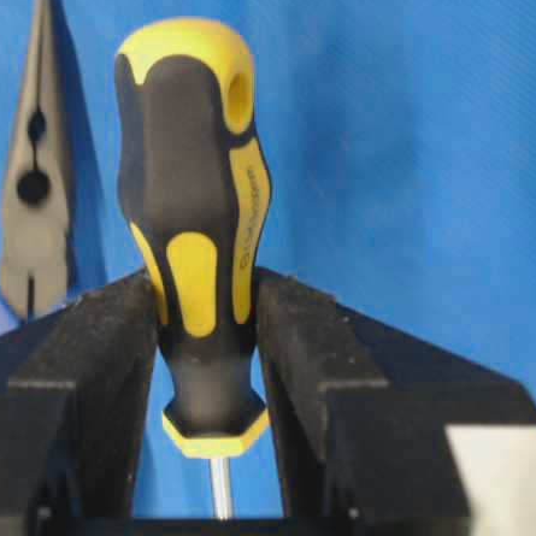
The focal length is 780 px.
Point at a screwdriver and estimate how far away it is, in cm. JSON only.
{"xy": [190, 224], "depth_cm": 12.5}
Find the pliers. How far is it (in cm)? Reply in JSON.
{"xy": [34, 216], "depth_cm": 18.4}
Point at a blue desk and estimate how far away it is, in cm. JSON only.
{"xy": [437, 139], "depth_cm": 18.4}
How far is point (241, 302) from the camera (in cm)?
13.7
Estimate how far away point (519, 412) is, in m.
0.09
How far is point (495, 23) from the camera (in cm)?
17.8
